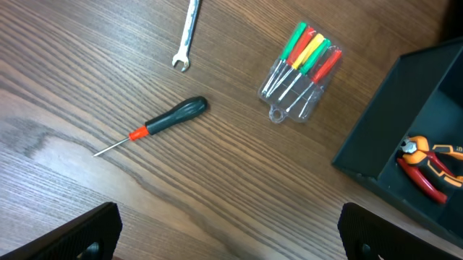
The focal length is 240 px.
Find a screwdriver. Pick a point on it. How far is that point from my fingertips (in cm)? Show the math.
Where the fingertips would meet: pixel (229, 213), depth ≈ 9.5 cm
Screwdriver: pixel (192, 107), depth ≈ 27.0 cm
Ahead = object depth − fingertip depth = 27.0 − 9.5 = 17.5 cm
Right of the fingertips ≈ -4.5 cm
Down from the fingertips ≈ -6.0 cm
Total distance = √(ahead² + right² + down²) = √(17.5² + (-4.5)² + (-6.0)²) = 19.0 cm
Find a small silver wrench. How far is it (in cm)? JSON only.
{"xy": [181, 57], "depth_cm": 27.8}
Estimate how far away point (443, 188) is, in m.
0.334
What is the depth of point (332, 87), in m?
0.312
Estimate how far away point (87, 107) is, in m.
0.272
